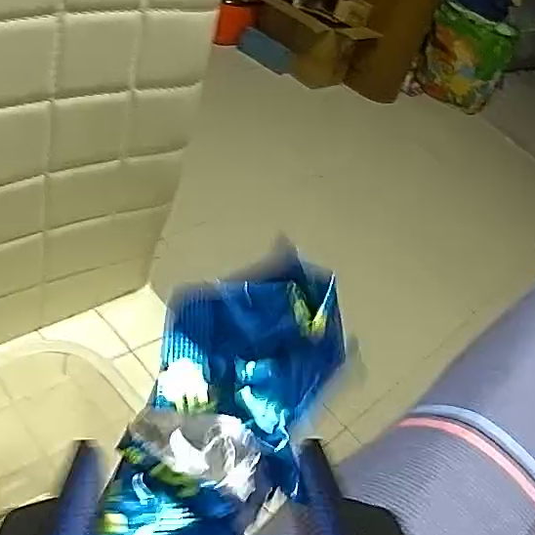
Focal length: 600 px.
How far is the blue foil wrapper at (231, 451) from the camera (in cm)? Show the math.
Physical size ≈ 3.2 cm
Edge pixels: (131, 424), (298, 469)
Apparent size = √((298 − 131)² + (469 − 424)²) = 173 px
Distance from the camera = focal length × physical size / apparent size = 600 × 3.2 / 173 = 11.1 cm
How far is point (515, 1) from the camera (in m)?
2.182
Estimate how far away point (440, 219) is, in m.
1.724
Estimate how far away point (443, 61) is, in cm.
220.3
